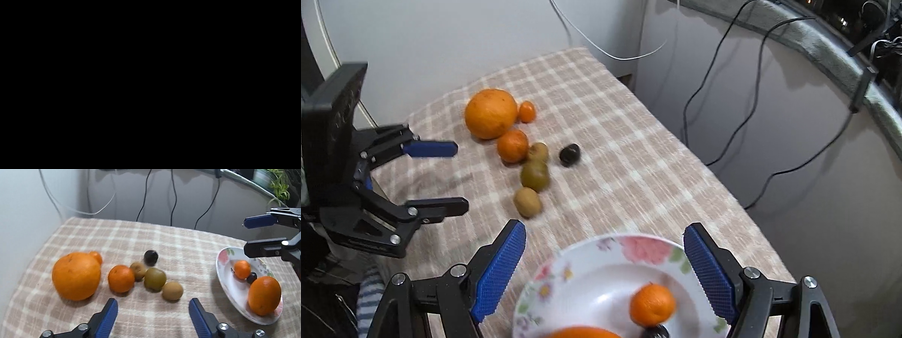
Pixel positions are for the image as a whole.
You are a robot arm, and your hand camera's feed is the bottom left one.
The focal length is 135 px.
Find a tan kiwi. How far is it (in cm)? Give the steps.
Position in the image: (172, 290)
Endpoints: (172, 301), (173, 281)
Size in the image = sqrt((173 - 172)^2 + (301 - 281)^2) = 20 px
Physical size: about 2.9 cm
Depth = focal length * physical size / size in the image = 135 * 2.9 / 20 = 19.6 cm
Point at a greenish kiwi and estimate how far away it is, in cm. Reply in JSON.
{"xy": [154, 279], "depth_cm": 19.0}
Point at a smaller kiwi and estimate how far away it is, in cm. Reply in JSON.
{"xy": [138, 270], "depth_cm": 20.2}
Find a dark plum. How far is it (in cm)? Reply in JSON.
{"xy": [151, 257], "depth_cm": 22.8}
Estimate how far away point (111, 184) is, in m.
0.407
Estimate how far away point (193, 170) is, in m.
0.364
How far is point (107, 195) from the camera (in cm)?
43.8
